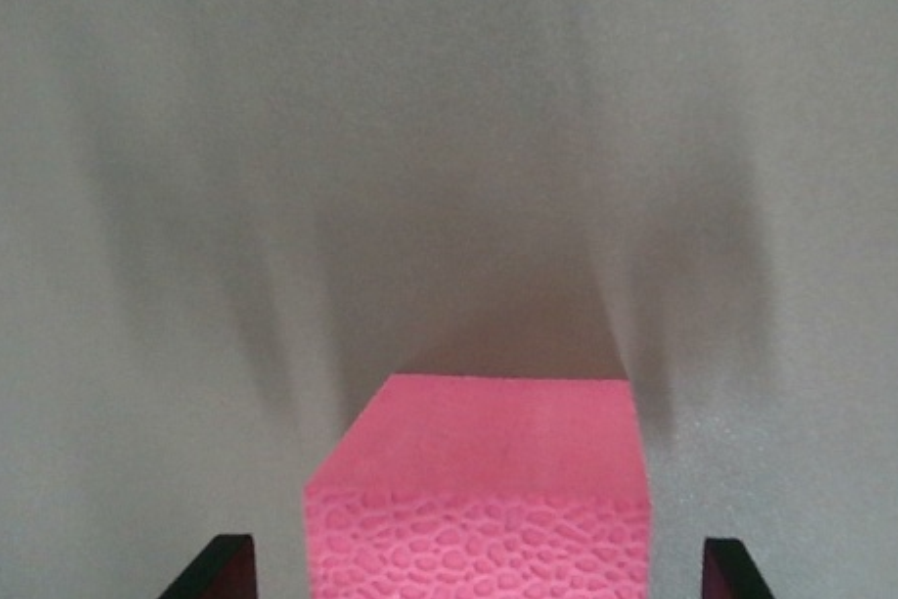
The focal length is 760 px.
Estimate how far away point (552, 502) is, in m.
0.13
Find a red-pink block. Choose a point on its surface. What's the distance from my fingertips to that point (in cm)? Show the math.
Where the fingertips would meet: pixel (479, 581), depth ≈ 16.4 cm
Red-pink block: pixel (478, 509), depth ≈ 12.8 cm
Forward = object depth − fingertip depth = 12.8 − 16.4 = -3.6 cm
Right of the fingertips ≈ 0.2 cm
Down from the fingertips ≈ -2.6 cm
Distance = √(forward² + right² + down²) = √((-3.6)² + 0.2² + (-2.6)²) = 4.4 cm
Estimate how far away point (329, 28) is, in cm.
17.2
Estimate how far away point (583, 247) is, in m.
0.18
